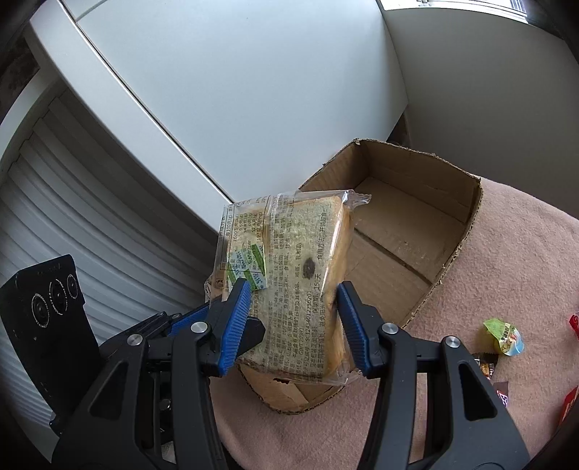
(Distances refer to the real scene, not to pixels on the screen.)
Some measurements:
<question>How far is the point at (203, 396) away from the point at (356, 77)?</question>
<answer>The distance is about 49.0 cm.</answer>
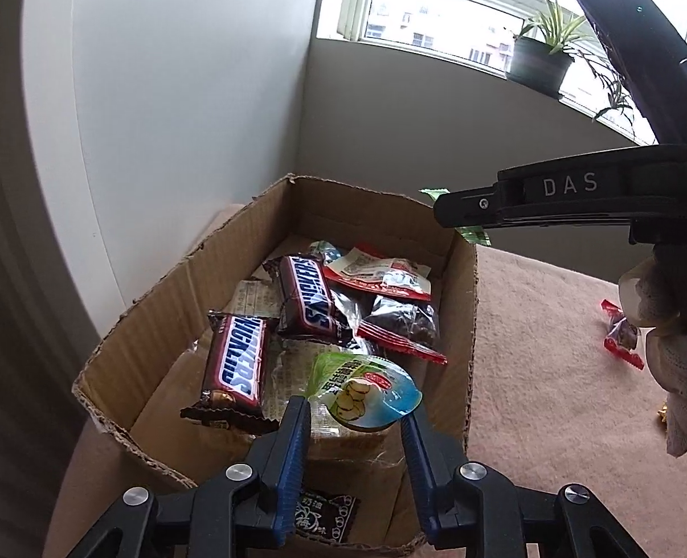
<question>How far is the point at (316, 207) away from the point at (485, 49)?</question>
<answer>The distance is about 138.6 cm.</answer>
